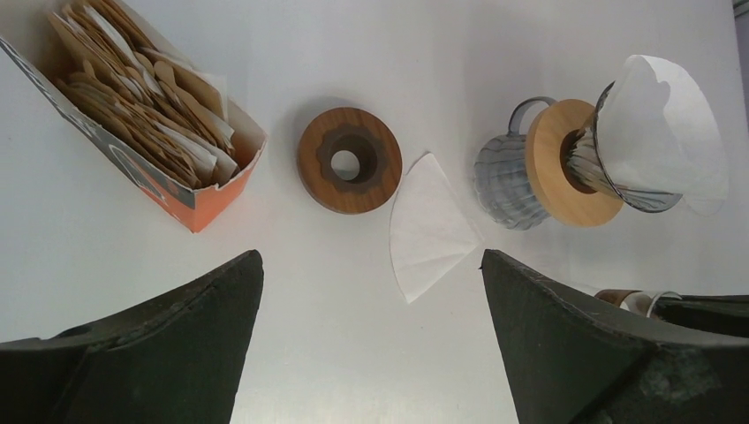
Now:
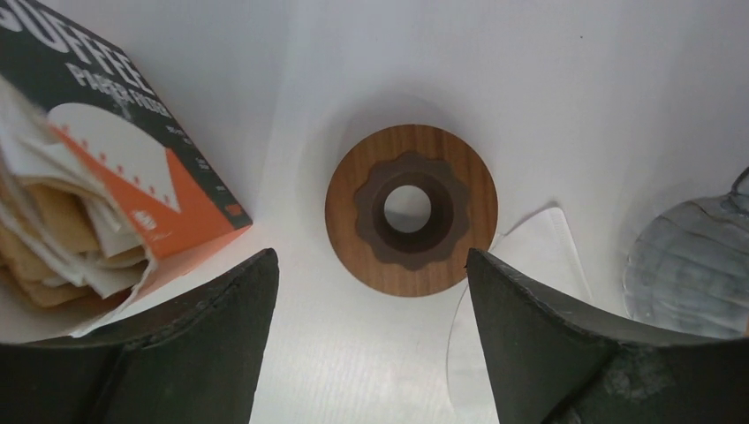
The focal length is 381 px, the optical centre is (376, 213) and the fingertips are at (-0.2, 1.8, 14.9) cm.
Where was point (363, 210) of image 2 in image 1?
[323, 161]
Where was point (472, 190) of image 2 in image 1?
[383, 141]
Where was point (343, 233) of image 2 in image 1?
[313, 177]
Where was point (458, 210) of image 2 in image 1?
[379, 154]
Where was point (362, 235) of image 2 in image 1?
[325, 177]
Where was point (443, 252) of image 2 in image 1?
[376, 180]
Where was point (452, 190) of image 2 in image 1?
[372, 142]
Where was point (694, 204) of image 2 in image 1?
[497, 139]
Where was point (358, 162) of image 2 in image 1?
[314, 132]
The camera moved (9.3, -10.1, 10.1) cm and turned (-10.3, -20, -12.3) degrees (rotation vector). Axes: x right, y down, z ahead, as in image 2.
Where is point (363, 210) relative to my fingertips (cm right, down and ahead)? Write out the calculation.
Match in image 1: (323, 161)
Lens distortion: small
With the camera's turn undone = (323, 161) rotated by (10.3, 20, 12.3) degrees = (479, 91)
Disparity in y = 91 − 210 = -119 px
Pixels from centre = 91 − 213 = -122 px
Depth = (focal length × move down − pixels from centre × move ahead) / disparity = (381 × (-10.1) − (-122) × 10.1) / (-119) = (-3848.1 − (-1232.2)) / (-119) = -2615.9 / (-119) = 22.0 cm
Right of the camera = (x − centre x) × depth / focal length = (363 − 376) × 22.0 / 381 = -0.8 cm
Down from the camera = (y − centre y) × depth / focal length = (210 − 213) × 22.0 / 381 = -0.2 cm
From the fingertips = (right, down, depth) − fingertips = (-0.8, -0.2, 22.0) − (-0.2, 1.8, 14.9) = (-0.6, -2.0, 7.1) cm
Between the fingers? no
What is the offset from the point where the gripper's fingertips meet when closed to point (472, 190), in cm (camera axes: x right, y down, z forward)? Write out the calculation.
Match in image 1: (383, 141)
Lens distortion: small
With the camera's turn undone = (383, 141) rotated by (10.3, 20, 12.3) degrees = (552, 77)
Disparity in y = 77 − 190 = -113 px
Pixels from centre = 77 − 213 = -136 px
Depth = (focal length × move down − pixels from centre × move ahead) / disparity = (381 × (-10.1) − (-136) × 10.1) / (-113) = (-3848.1 − (-1373.6)) / (-113) = -2474.5 / (-113) = 21.9 cm
Right of the camera = (x − centre x) × depth / focal length = (472 − 376) × 21.9 / 381 = 5.5 cm
Down from the camera = (y − centre y) × depth / focal length = (190 − 213) × 21.9 / 381 = -1.3 cm
From the fingertips = (right, down, depth) − fingertips = (5.5, -1.3, 21.9) − (-0.2, 1.8, 14.9) = (5.7, -3.1, 7.0) cm
Between the fingers? no
